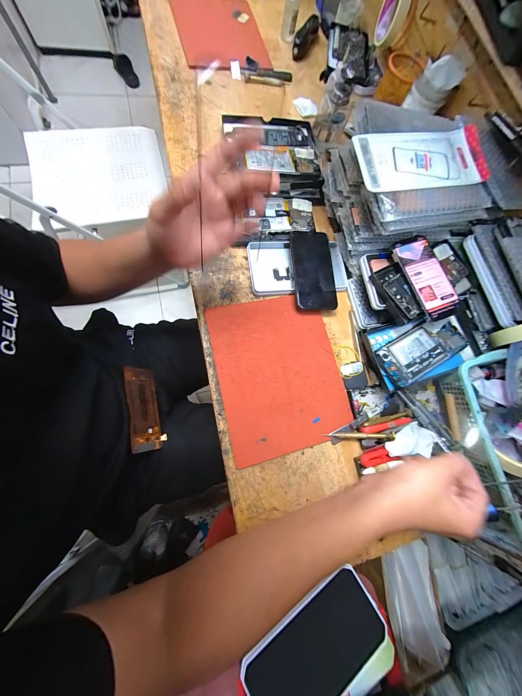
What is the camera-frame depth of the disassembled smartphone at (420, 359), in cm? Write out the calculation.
Edge pixels: (384, 373), (456, 329)
Actual span across the line of sight ~ 14.3 cm
Span in pixels = sqrt((456 - 384)**2 + (373 - 329)**2) = 84 px
Focal length ~ 230 px
Distance = focal length * actual span / span in pixels = 230 * 14.3 / 84 = 39.2 cm
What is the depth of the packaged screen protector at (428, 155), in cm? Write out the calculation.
Edge pixels: (358, 165), (483, 154)
Actual span across the line of sight ~ 19.1 cm
Span in pixels = sqrt((483 - 358)**2 + (165 - 154)**2) = 125 px
Distance = focal length * actual span / span in pixels = 230 * 19.1 / 125 = 35.1 cm
